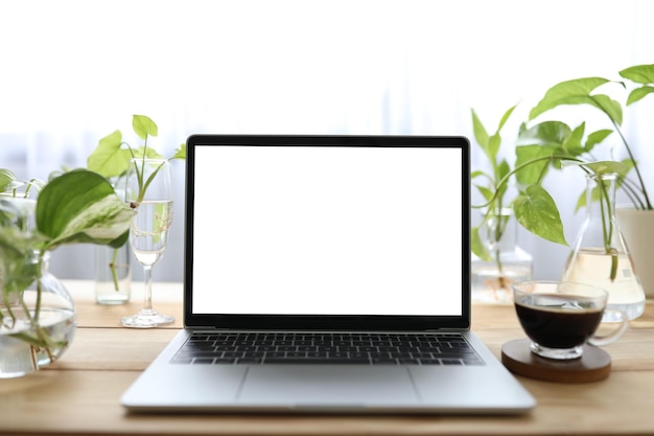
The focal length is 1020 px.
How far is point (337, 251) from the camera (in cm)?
105.9
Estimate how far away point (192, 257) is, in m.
1.05
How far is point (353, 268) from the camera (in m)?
1.05
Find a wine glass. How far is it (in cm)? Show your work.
Position in the image: (149, 228)
Endpoints: (147, 326), (149, 159)
Apparent span = sqrt((149 - 147)^2 + (326 - 159)^2) = 167 px
True span: about 18.1 cm
Distance from the camera = focal length * true span / apparent span = 1020 * 18.1 / 167 = 110.6 cm
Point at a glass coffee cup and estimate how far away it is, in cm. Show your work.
Position in the image: (564, 317)
Endpoints: (515, 306), (626, 329)
Apparent span = sqrt((626 - 515)^2 + (329 - 306)^2) = 113 px
True span: about 10.4 cm
Distance from the camera = focal length * true span / apparent span = 1020 * 10.4 / 113 = 93.9 cm
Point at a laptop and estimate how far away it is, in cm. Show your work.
Position in the image: (328, 282)
Endpoints: (184, 282), (469, 282)
Apparent span = 469 - 184 = 285 px
True span: about 29.3 cm
Distance from the camera = focal length * true span / apparent span = 1020 * 29.3 / 285 = 104.9 cm
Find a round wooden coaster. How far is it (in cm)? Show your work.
Position in the image: (553, 367)
Endpoints: (501, 358), (610, 370)
Apparent span = sqrt((610 - 501)^2 + (370 - 358)^2) = 110 px
True span: about 9.9 cm
Distance from the camera = focal length * true span / apparent span = 1020 * 9.9 / 110 = 91.8 cm
